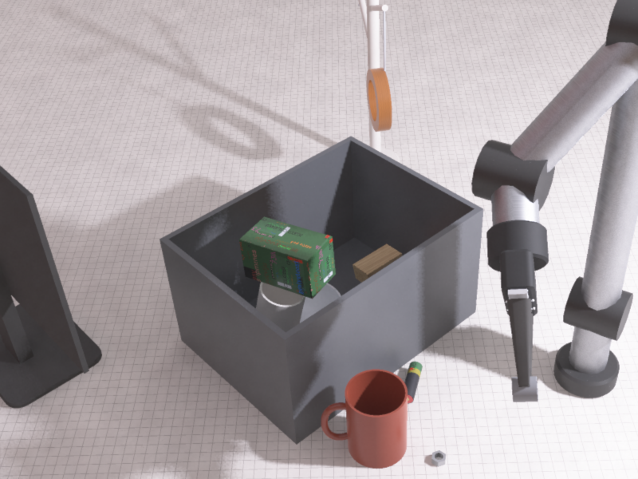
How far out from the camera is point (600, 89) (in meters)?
1.010

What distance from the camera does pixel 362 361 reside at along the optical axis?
4.374 ft

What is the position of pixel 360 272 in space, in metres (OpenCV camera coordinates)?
(0.067, 0.053, 1.425)

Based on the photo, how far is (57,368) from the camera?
1448 mm

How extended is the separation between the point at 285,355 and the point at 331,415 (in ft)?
0.634

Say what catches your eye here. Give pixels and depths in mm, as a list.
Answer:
- battery (412, 379): 1373 mm
- block (375, 262): 1429 mm

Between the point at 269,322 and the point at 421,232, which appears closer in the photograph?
the point at 269,322

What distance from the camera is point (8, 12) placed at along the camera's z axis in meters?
2.566

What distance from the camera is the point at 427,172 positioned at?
1.833 meters

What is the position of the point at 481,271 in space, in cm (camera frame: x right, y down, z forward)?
(29.0, 5.8, 158.8)

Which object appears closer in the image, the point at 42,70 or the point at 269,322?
the point at 269,322

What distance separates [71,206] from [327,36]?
0.878m

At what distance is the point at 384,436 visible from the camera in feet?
4.032

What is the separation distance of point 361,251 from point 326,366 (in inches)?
16.10

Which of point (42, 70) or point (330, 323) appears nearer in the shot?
point (330, 323)

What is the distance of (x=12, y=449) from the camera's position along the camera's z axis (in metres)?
1.336

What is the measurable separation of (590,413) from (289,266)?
1.645ft

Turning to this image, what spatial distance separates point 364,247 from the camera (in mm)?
1654
